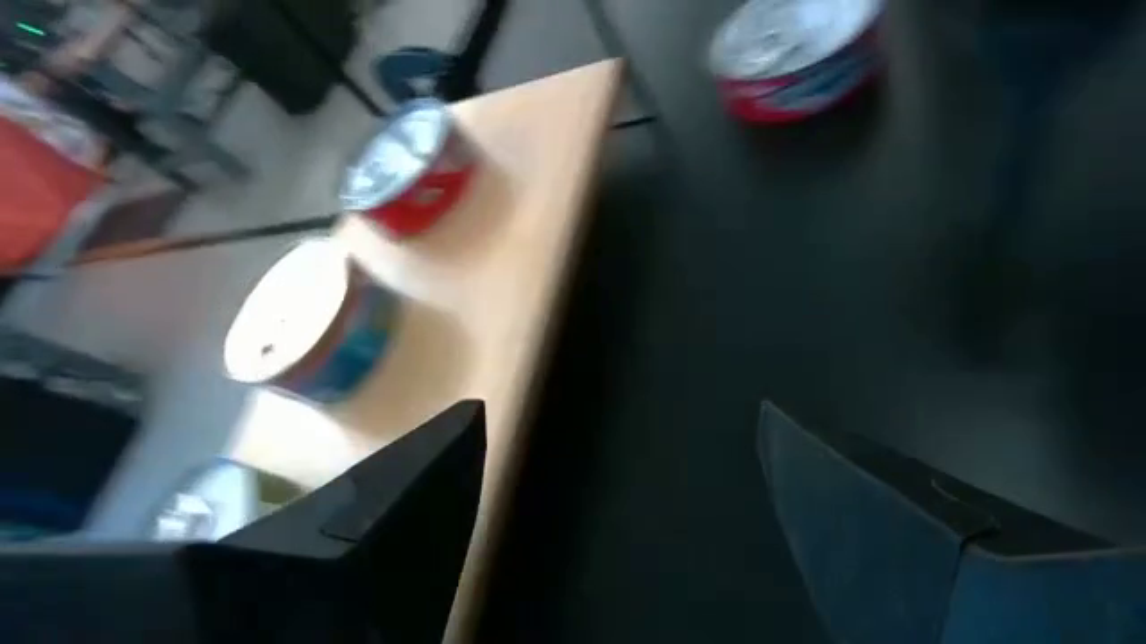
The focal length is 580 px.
To grasp the red-sided can seen at (412, 170), the gripper must open about 3in.
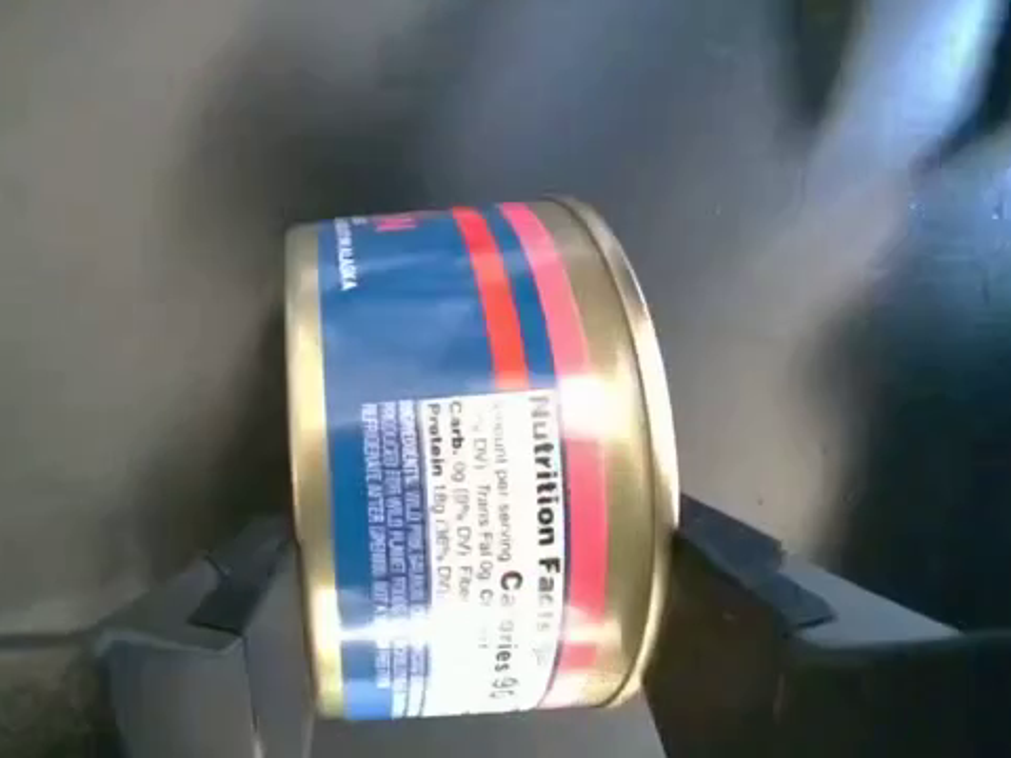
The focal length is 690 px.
To grasp the tin, the gripper must open about 2in.
